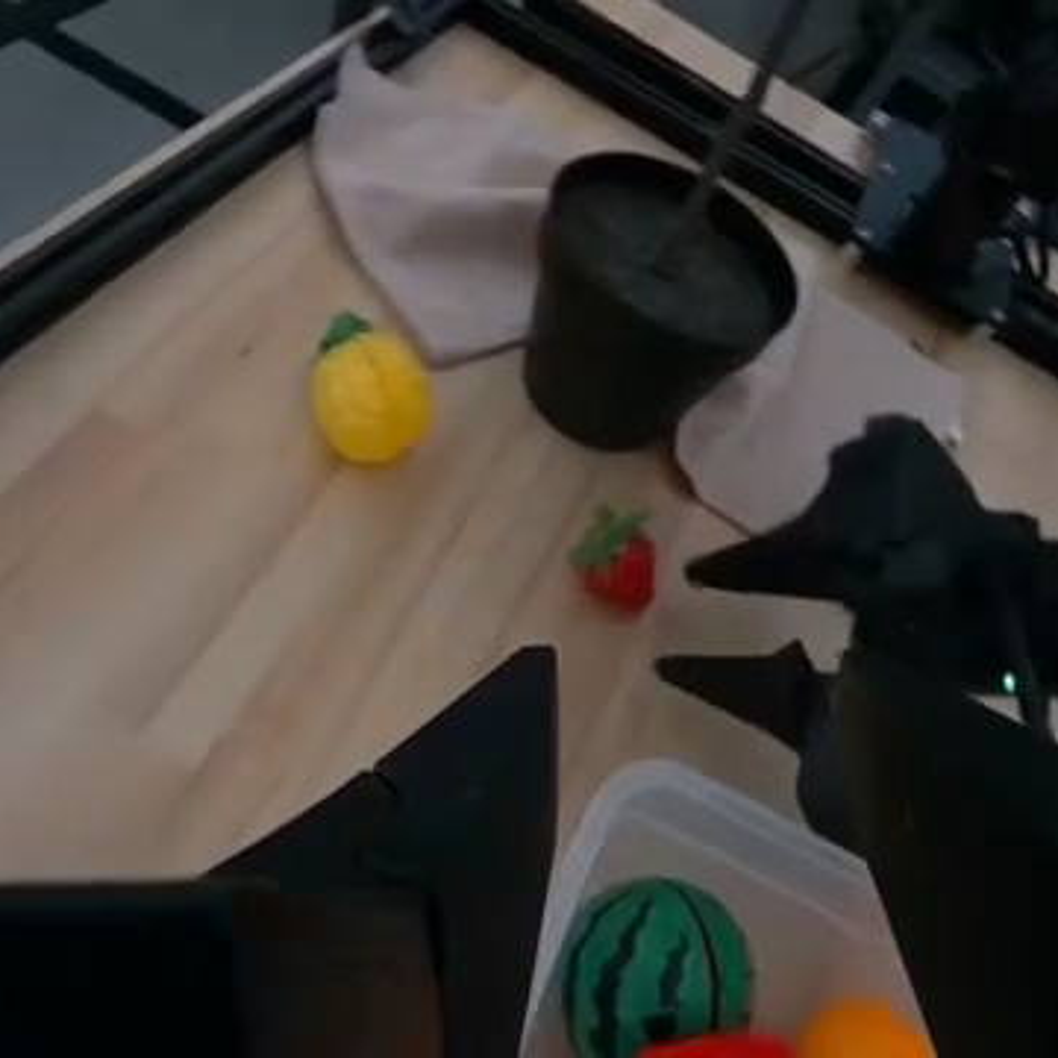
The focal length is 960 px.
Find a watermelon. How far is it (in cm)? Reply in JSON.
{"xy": [653, 965], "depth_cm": 27.5}
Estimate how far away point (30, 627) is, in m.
0.318
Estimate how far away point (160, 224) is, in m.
0.430
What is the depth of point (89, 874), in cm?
28.6
